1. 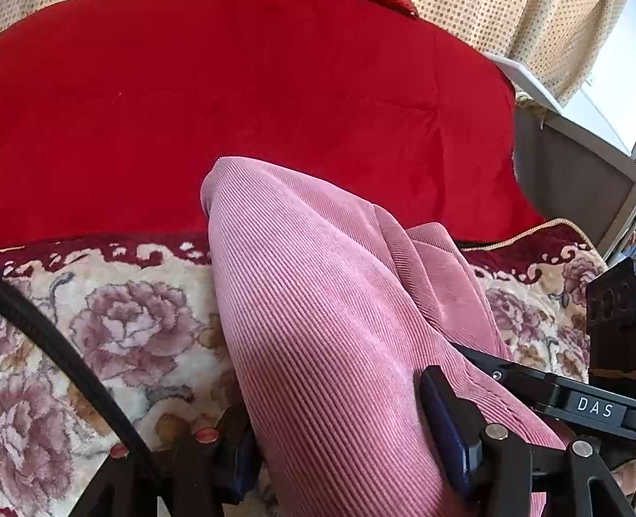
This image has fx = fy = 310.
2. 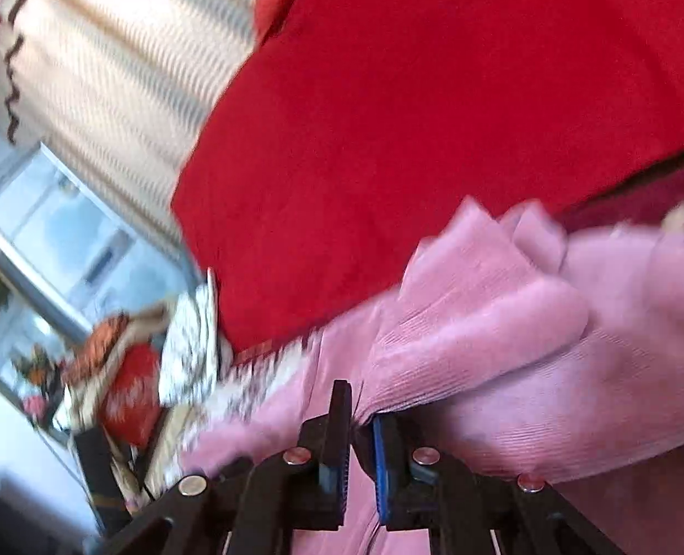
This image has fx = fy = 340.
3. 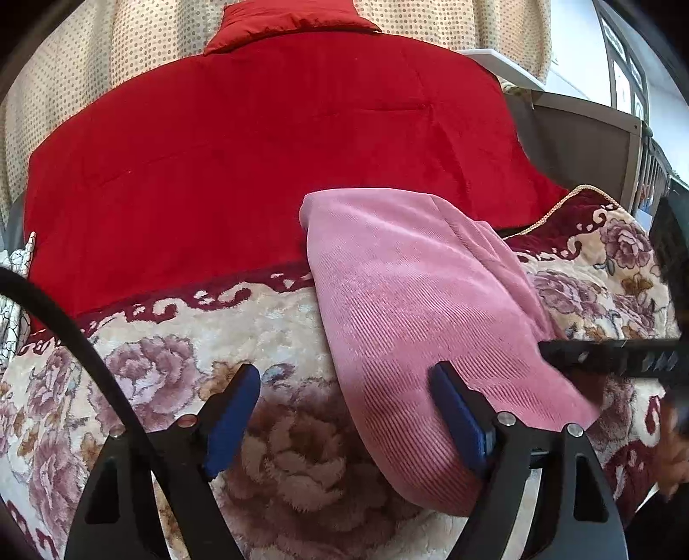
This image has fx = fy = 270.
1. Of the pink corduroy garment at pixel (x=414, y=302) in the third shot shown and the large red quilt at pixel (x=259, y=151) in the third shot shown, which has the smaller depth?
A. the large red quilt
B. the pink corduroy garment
B. the pink corduroy garment
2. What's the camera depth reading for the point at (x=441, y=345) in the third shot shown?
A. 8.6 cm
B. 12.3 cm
B. 12.3 cm
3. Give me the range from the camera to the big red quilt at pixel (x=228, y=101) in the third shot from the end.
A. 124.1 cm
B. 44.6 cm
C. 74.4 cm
B. 44.6 cm
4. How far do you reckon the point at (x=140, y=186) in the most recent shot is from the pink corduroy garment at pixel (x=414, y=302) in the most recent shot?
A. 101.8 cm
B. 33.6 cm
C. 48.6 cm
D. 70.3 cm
C. 48.6 cm
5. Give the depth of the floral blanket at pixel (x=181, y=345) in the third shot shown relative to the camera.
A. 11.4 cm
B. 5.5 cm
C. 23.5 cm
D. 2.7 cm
C. 23.5 cm
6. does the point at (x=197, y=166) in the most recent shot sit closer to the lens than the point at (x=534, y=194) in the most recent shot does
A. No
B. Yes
B. Yes
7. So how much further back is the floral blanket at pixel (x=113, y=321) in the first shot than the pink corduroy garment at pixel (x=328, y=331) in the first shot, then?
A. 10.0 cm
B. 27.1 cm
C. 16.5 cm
C. 16.5 cm
